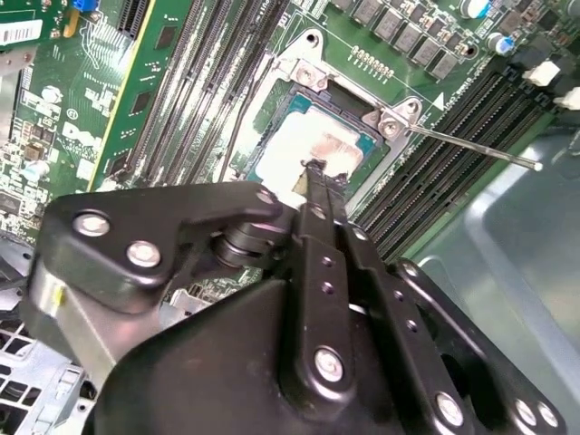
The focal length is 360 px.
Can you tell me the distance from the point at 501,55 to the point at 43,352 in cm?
31.8

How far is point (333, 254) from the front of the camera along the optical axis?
0.098 m

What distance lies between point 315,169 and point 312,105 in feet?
0.096

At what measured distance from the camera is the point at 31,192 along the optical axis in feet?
0.653

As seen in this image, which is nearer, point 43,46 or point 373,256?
point 373,256

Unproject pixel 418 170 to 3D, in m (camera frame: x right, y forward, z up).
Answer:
(0.067, 0.187, 0.023)

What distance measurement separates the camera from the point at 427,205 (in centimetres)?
19.6

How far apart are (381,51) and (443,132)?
50mm

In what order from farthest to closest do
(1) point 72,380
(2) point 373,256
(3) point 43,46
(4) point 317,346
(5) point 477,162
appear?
(1) point 72,380 → (5) point 477,162 → (3) point 43,46 → (2) point 373,256 → (4) point 317,346

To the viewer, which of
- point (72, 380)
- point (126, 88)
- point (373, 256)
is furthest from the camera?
point (72, 380)

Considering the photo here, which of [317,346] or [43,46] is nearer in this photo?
[317,346]

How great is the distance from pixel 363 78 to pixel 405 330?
119mm

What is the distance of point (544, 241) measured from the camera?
15.3 centimetres

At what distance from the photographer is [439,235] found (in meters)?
0.208

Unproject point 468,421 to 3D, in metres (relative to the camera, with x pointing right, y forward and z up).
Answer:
(0.033, 0.066, -0.038)

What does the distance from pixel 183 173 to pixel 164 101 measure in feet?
0.123

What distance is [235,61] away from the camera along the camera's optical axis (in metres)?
0.157

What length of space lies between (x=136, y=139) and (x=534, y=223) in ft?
0.620

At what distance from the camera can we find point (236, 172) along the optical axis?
0.187m

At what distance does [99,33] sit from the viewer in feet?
0.503

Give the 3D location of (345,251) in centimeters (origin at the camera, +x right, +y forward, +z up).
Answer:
(1.8, 11.5, -1.1)

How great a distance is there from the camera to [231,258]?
108mm

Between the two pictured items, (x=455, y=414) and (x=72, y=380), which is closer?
(x=455, y=414)
